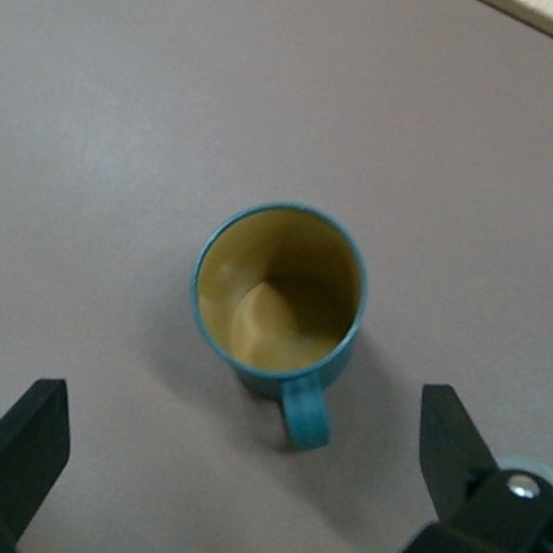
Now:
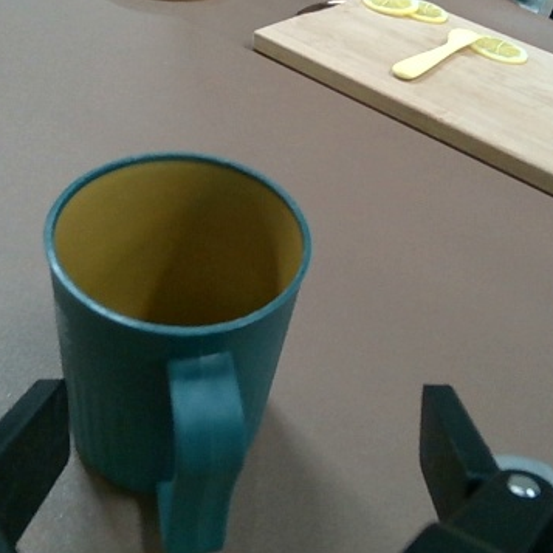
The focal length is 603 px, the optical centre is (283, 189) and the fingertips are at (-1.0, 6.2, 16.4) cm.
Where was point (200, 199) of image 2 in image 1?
[286, 226]
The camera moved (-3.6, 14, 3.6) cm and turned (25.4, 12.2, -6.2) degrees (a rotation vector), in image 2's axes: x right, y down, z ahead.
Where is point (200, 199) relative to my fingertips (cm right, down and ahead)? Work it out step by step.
Same point in image 1: (286, 226)
Lens distortion: small
Without the rotation = (286, 226) rotated by (-25.4, -12.2, 6.2) degrees = (124, 520)
Shift in y = 520 − 199 = 321 px
Pixels from centre = 520 − 189 = 331 px
Depth = (focal length × move down − pixels from centre × move ahead) ÷ shift = (603 × 14 − 331 × 3.6) ÷ 321 = (8442 − 1191.6) ÷ 321 = 7250.4 ÷ 321 = 22.6 cm
Right of the camera = (x − centre x) × depth ÷ focal length = (200 − 283) × 22.6 ÷ 603 = -3.1 cm
Down from the camera = (y − centre y) × depth ÷ focal length = (199 − 189) × 22.6 ÷ 603 = 0.4 cm
Offset = (right, down, depth) − fingertips = (-3.1, 0.4, 22.6) − (-1.0, 6.2, 16.4) = (-2.1, -5.8, 6.2) cm
Would closing now pinch that exact spot? no
